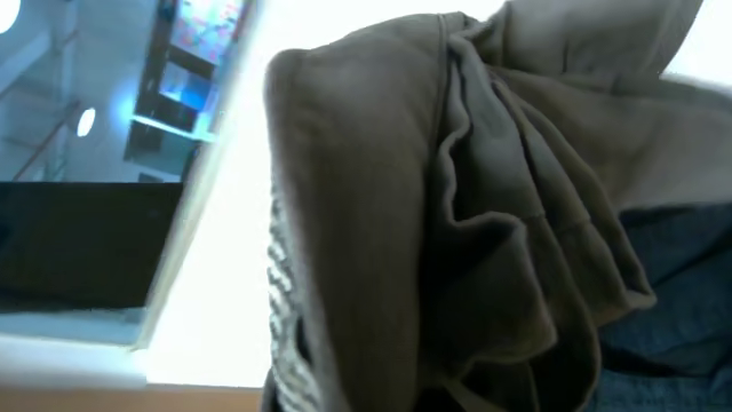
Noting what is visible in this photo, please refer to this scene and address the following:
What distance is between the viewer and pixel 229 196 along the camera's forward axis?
31.9 cm

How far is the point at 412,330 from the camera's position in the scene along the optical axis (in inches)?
3.24

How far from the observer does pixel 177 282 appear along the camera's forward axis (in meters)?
0.36

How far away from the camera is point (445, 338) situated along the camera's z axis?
94mm

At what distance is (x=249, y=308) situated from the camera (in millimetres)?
399

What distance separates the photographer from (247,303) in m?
0.40

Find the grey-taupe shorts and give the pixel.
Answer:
(459, 218)

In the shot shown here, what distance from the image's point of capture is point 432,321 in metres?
0.10
